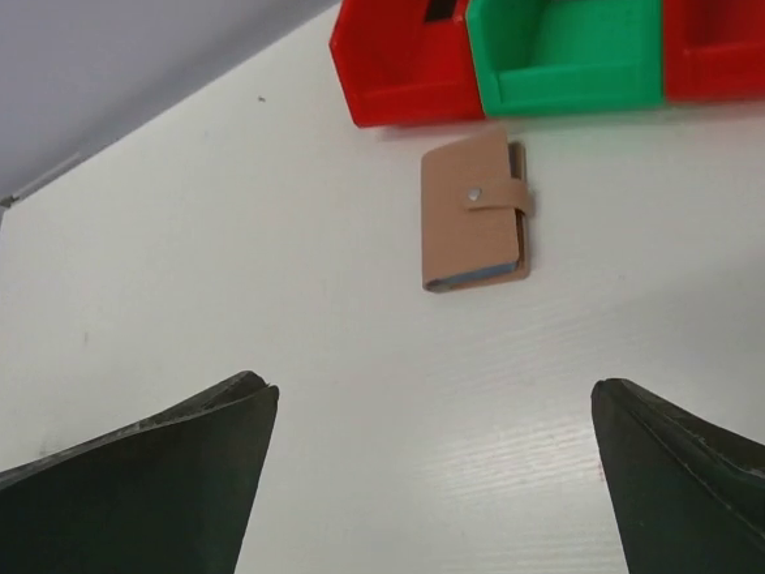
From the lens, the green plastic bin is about 41 cm away.
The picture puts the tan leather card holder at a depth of 38 cm.
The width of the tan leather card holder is 8 cm.
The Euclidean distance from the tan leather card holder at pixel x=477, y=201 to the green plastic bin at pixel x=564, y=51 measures 14 cm.
